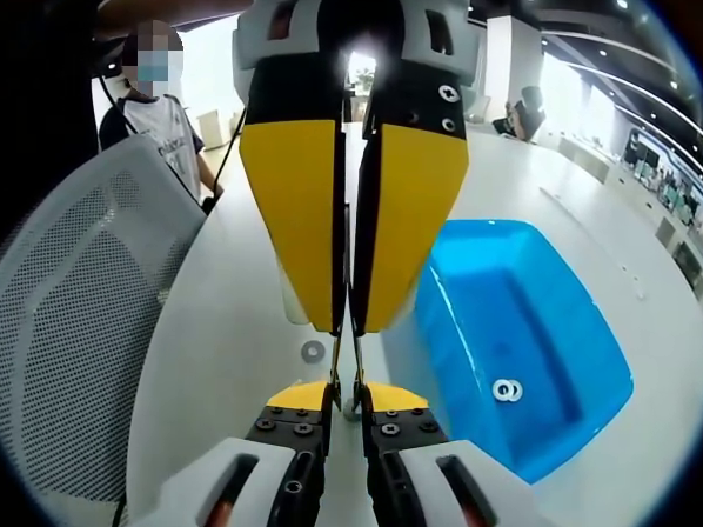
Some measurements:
**I'd like the distance from the camera to the surface at (462, 80). (in metres) Digits only.**
0.049

**Measure the surface at (462, 80) to the surface at (341, 477), straight line. (in metres) Digits only.**
0.171

**what is distance of the surface at (272, 199) to the camera
(in metres) Digits only.**
0.047

**Work out how far the surface at (389, 344) is from the surface at (272, 199). (in metres) Digits only.**
0.133

**Could you estimate how far the surface at (389, 344) is from the camera in metres? Digits only.**
0.156

